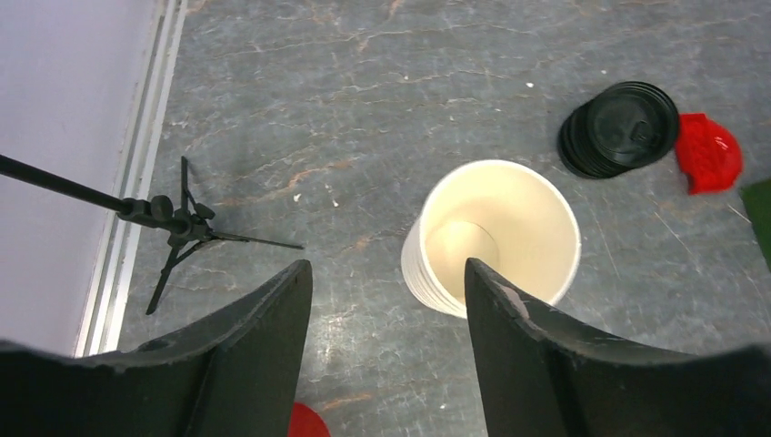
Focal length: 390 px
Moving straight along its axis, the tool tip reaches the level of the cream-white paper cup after 103 millimetres.
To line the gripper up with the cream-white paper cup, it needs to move 80 millimetres to the right.
